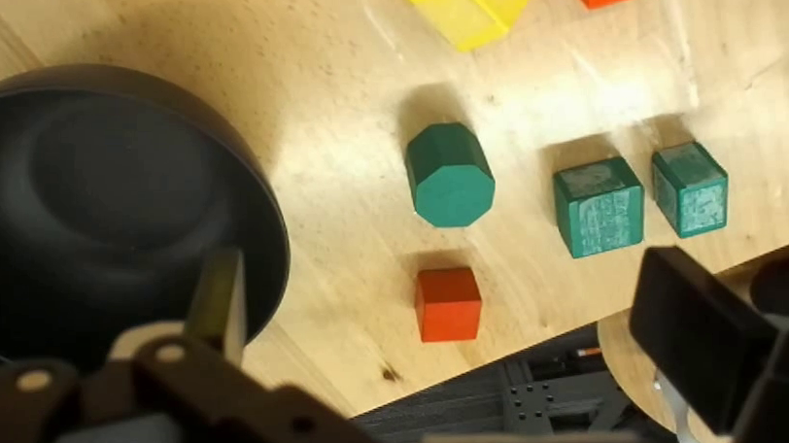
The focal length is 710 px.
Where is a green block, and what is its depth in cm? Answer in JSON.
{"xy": [599, 190], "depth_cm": 37.6}
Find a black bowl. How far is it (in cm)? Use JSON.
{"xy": [80, 179], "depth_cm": 36.0}
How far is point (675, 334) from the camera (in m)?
0.143
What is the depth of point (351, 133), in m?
0.360
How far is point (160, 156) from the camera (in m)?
0.354
